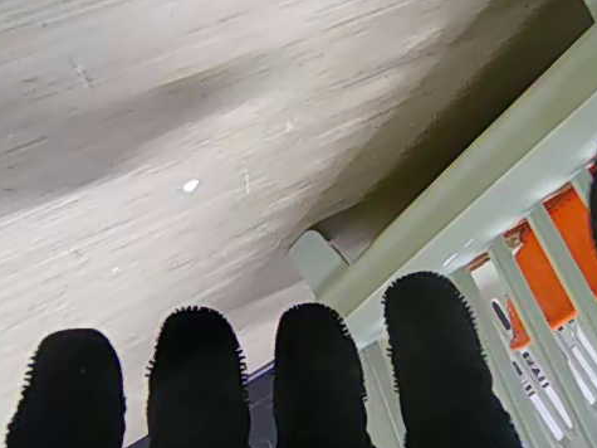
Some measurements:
Operator: Guess how far the point at column 274, row 122 is from the lens. Give it in centimetres. Format: JSON
Robot: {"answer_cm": 22.3}
Operator: Find the depth of the point at column 432, row 217. Give it in centimetres. Format: JSON
Robot: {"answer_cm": 25.8}
Operator: What's the camera depth reading for the point at column 63, row 308? Give it in centimetres. Format: JSON
Robot: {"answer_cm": 24.8}
Operator: Where along the depth axis is the point at column 301, row 176, counting from the camera? Give it in centimetres. Format: JSON
Robot: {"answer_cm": 27.5}
Operator: How far into the scene is the point at column 518, row 256, counting from the camera? Give it in centimetres. Format: JSON
Robot: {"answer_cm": 25.0}
Operator: distance from the point at column 63, row 308 to the point at column 446, row 40? Give it in centimetres. Format: JSON
Robot: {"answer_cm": 16.6}
Operator: Has the point at column 358, row 107 got more than 60 cm of space between it and the camera? Format: JSON
Robot: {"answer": false}
Operator: Range to the point at column 446, row 40? Give it in centimetres. Format: JSON
Robot: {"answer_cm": 24.8}
